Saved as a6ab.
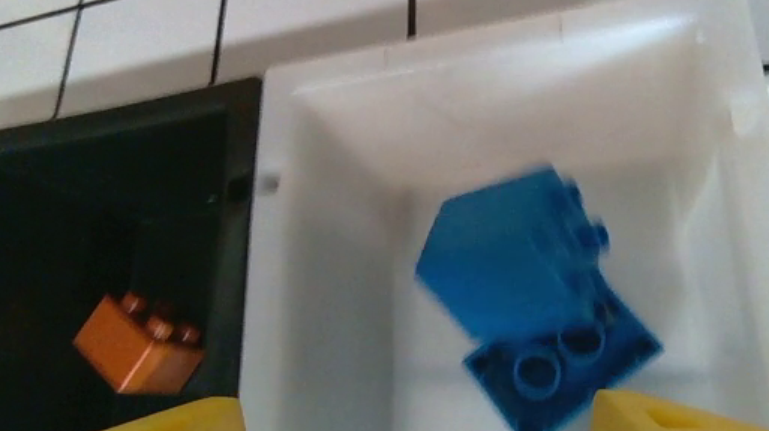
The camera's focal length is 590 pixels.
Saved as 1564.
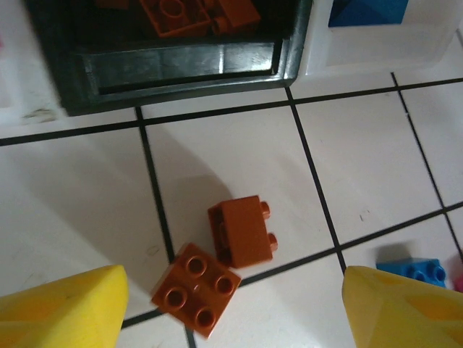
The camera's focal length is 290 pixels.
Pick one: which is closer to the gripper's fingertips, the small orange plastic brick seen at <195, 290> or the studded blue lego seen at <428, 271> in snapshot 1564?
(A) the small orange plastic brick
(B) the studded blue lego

(A)

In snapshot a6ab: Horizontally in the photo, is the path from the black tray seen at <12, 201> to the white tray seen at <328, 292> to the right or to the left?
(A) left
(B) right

(B)

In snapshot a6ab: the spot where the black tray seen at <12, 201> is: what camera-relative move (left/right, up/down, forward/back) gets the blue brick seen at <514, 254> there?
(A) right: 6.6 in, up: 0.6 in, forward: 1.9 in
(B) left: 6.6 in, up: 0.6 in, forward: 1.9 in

(B)

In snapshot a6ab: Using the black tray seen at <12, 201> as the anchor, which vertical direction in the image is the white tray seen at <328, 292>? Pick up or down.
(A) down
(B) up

(A)

